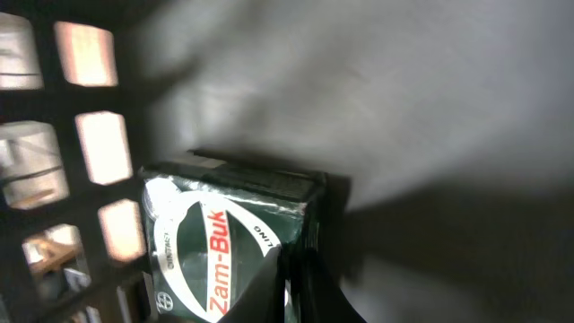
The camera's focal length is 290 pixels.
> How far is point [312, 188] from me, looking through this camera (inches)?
Around 3.8in
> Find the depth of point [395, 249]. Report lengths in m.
Around 0.099m
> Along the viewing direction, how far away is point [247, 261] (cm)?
Around 9.6cm
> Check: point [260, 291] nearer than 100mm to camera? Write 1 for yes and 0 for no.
1
